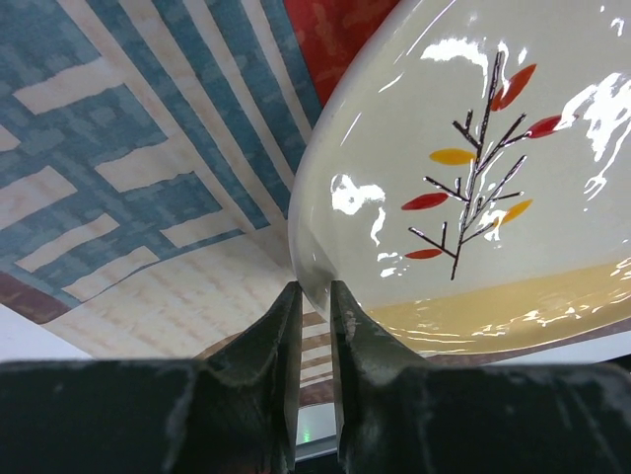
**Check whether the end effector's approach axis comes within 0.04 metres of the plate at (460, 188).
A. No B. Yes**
A.

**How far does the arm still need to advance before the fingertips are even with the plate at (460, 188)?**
0.011 metres

